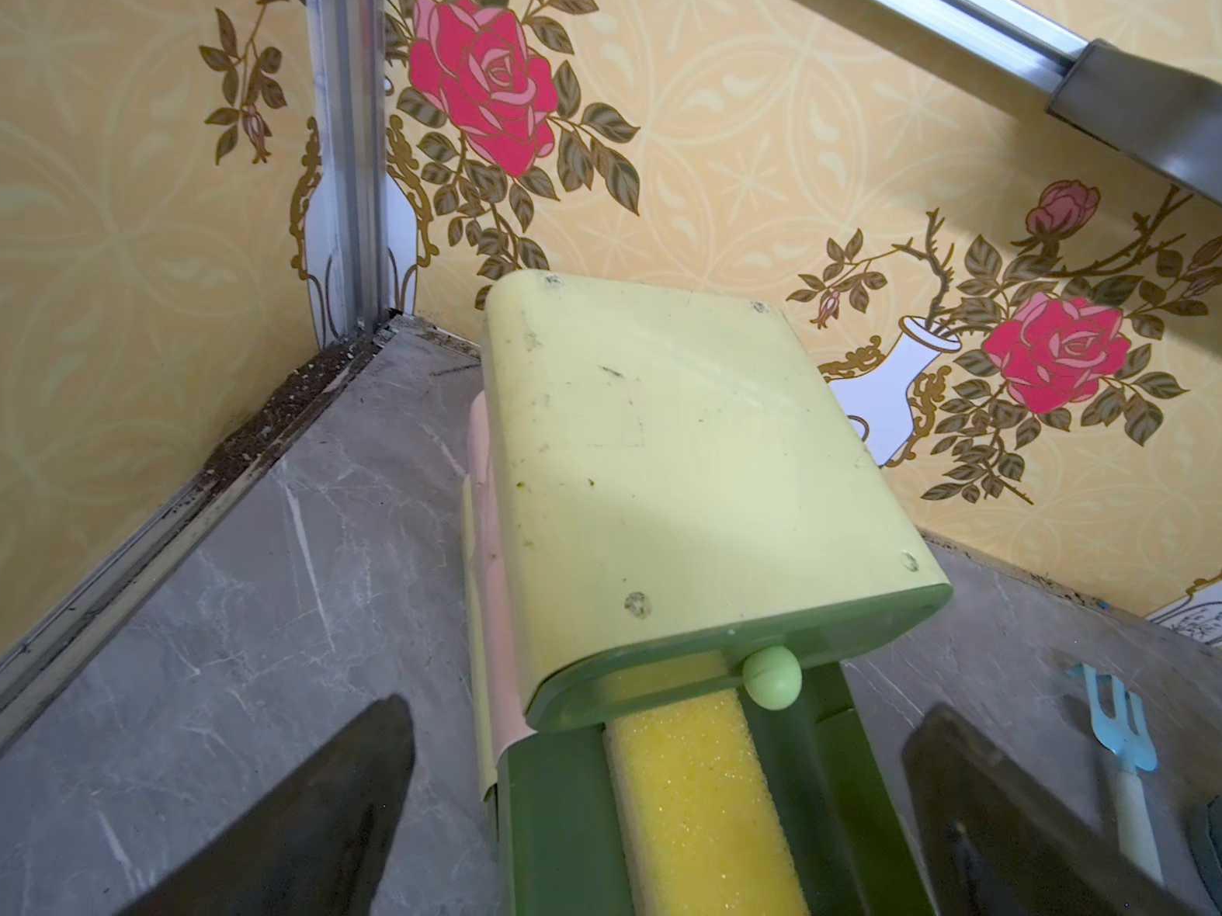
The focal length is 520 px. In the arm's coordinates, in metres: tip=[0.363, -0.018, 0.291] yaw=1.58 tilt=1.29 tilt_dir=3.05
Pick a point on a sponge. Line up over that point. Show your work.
Sponge: pixel (700, 808)
Spot straight below the gripper: below the image
Gap right in the image ~ 0.085 m
Gap up in the image ~ 0.030 m
Image right, in the arm's axes = (cos(yaw), sin(yaw)) = (cos(1.58), sin(1.58)) = (-0.009, 1.000)
Image up, in the arm's axes = (-sin(yaw), cos(yaw)) = (-1.000, -0.009)
Move = gap right * image right + gap up * image up = 0.085 * (-0.009, 1.000) + 0.030 * (-1.000, -0.009) = (-0.031, 0.085) m
New position = tip + move = (0.363, -0.018) + (-0.031, 0.085) = (0.332, 0.067) m
Distance to move = sqrt((-0.031)**2 + 0.085**2) = 0.090 m
Lined up before moving (within 0.02 m)? 0.090 >= 0.02, so no
